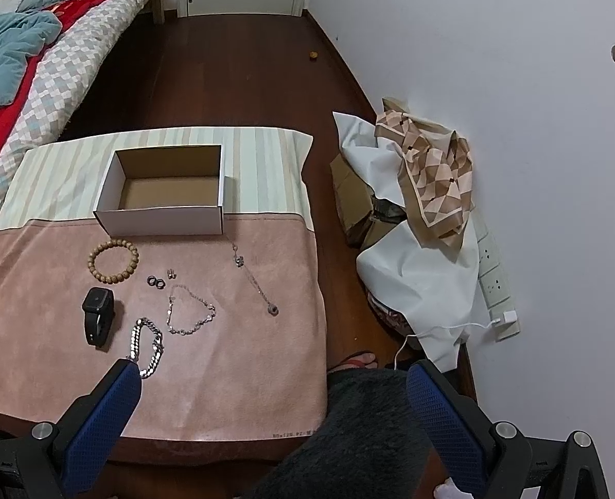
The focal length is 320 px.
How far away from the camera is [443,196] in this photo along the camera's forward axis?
2.543 feet

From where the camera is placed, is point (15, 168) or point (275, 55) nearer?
point (15, 168)

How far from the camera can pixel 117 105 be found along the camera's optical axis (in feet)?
3.822

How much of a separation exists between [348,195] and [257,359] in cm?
67.6

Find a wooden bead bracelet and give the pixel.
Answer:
(113, 260)

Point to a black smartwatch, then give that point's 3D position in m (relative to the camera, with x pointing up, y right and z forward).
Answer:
(99, 313), at (-0.075, -0.250, 0.319)

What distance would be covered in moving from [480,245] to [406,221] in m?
0.224

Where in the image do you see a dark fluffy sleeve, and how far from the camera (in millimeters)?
[328,461], 261 millimeters

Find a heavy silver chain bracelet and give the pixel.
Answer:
(146, 344)

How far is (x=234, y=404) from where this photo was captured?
34.6 cm

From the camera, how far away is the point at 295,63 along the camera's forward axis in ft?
5.105

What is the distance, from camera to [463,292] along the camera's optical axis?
771 mm

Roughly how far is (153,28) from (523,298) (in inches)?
98.40

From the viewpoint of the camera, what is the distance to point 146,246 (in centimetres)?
42.1

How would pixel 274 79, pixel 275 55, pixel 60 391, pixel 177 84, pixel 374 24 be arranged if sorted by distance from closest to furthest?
pixel 60 391 < pixel 374 24 < pixel 177 84 < pixel 274 79 < pixel 275 55

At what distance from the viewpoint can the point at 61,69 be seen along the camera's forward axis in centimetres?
58.1

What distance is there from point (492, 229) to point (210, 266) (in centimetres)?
70.8

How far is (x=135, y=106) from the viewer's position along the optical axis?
1176mm

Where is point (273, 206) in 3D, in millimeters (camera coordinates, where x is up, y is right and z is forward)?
(68, -54, 497)

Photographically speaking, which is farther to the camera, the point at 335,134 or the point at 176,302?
the point at 335,134

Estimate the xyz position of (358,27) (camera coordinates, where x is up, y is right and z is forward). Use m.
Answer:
(1.105, 0.282, 1.284)

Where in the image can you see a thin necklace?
[253,281]

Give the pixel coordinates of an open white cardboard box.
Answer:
[160,221]
